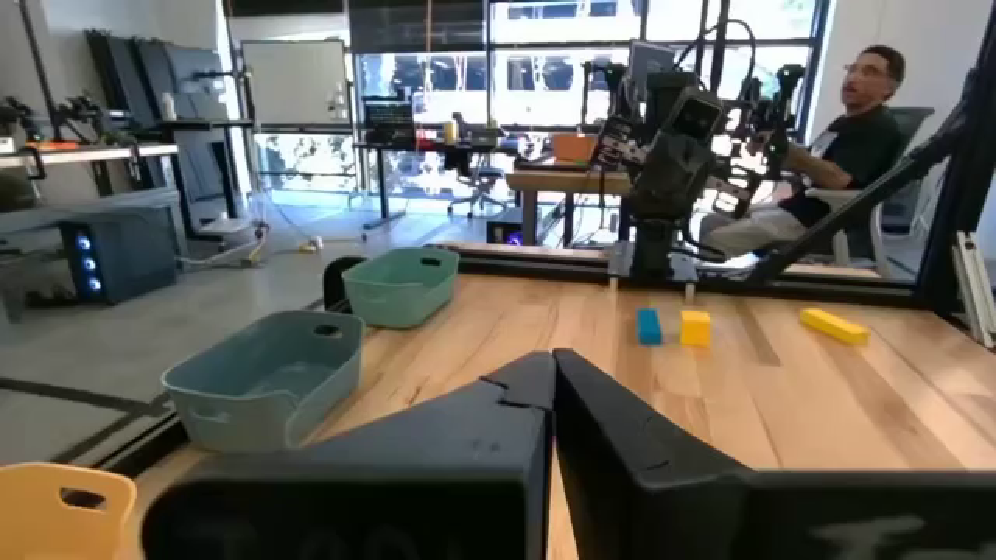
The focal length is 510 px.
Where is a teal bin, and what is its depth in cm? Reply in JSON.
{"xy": [243, 406], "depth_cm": 34.2}
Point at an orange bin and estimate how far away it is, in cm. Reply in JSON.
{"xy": [50, 529], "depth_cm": 27.8}
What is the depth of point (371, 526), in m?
0.04
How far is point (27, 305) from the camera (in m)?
2.92
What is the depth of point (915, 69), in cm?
343.0
